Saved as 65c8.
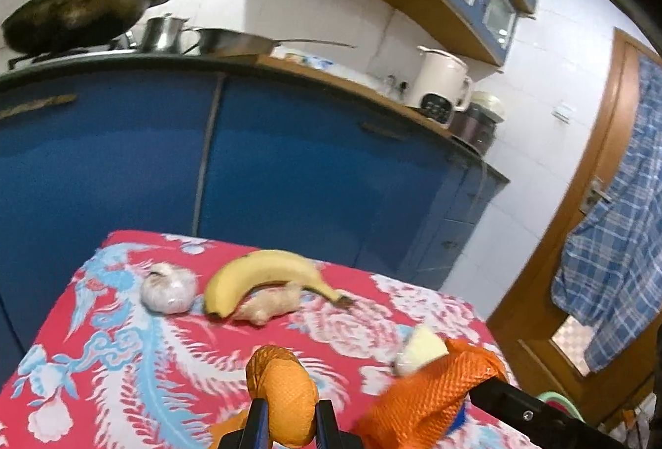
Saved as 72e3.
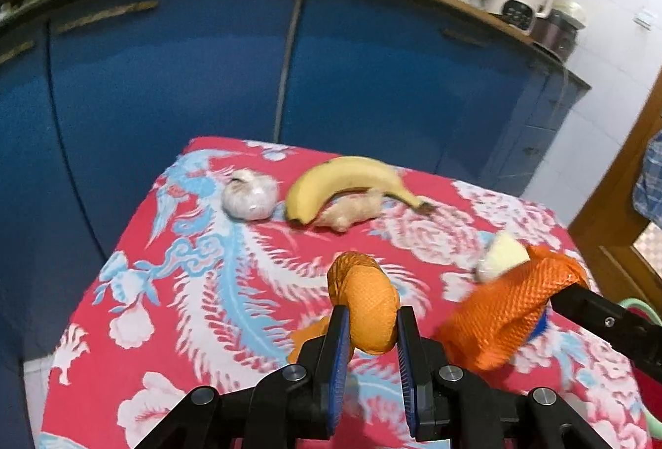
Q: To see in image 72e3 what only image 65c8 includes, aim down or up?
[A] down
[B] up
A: B
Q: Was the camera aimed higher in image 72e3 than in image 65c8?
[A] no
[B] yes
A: A
